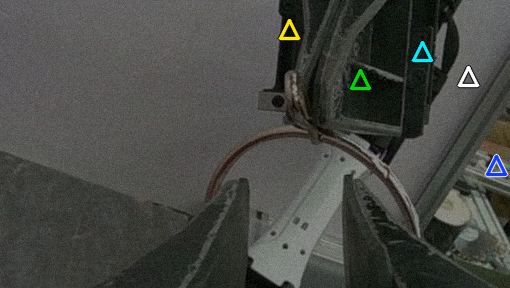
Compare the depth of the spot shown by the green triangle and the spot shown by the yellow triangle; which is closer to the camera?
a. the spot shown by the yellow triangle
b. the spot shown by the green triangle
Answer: b.
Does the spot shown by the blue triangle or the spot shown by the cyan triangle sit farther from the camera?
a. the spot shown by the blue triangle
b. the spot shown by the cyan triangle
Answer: a.
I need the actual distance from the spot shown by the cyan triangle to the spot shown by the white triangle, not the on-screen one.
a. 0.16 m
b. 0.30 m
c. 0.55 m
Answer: c.
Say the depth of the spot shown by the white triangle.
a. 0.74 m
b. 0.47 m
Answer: a.
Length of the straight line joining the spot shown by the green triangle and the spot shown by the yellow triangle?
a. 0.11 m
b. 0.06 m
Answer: b.
